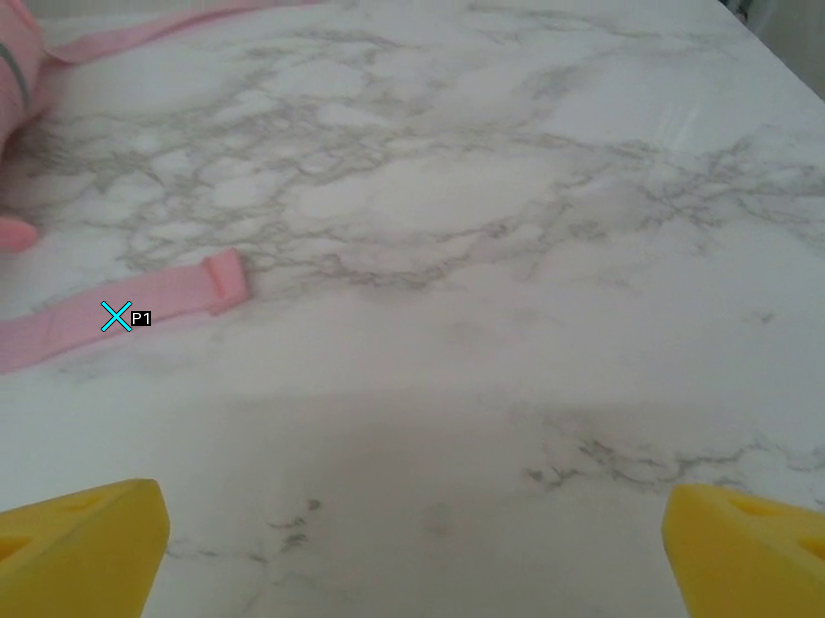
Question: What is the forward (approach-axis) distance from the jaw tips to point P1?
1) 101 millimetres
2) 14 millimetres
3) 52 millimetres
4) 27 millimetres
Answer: 1) 101 millimetres

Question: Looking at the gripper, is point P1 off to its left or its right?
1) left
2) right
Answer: 1) left

